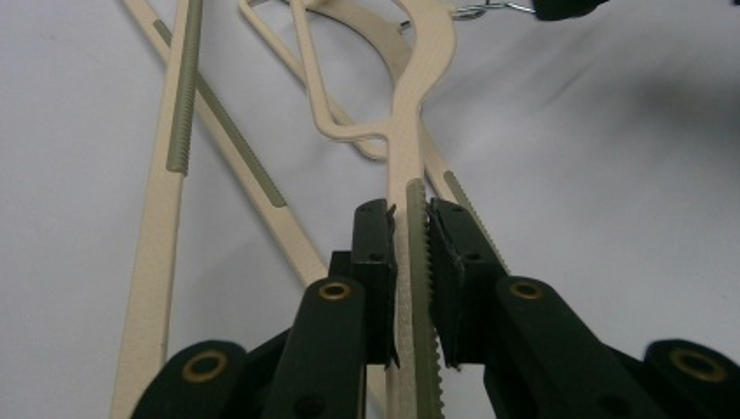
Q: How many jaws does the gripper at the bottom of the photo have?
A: Two jaws
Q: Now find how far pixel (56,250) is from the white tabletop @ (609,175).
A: They're about 260 mm apart.
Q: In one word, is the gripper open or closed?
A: Open
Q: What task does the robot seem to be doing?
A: It seems to be picking up a beige clothes hanger.
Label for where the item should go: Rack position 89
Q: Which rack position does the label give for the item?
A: Rack position 89
